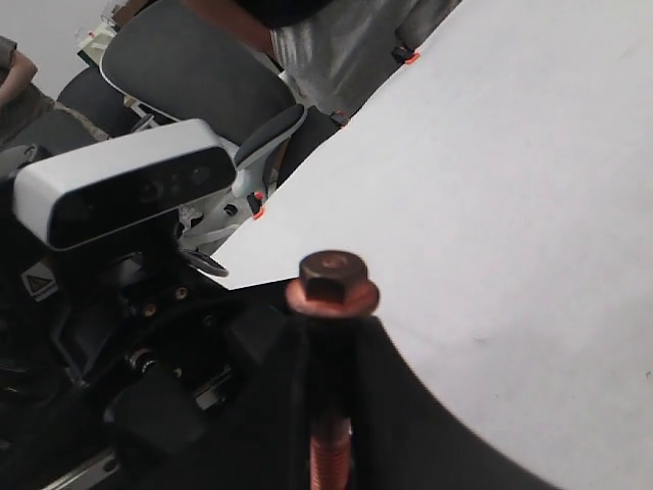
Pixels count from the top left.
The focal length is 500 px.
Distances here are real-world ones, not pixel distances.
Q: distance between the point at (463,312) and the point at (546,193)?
Roughly 10.5 cm.
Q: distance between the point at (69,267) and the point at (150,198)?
Roughly 4.1 cm.
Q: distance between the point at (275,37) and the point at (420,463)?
Roughly 88.3 cm.
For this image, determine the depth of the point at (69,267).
16.8 cm, roughly.
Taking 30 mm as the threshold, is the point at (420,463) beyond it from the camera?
Yes
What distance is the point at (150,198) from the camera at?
Estimated at 15.3 cm.
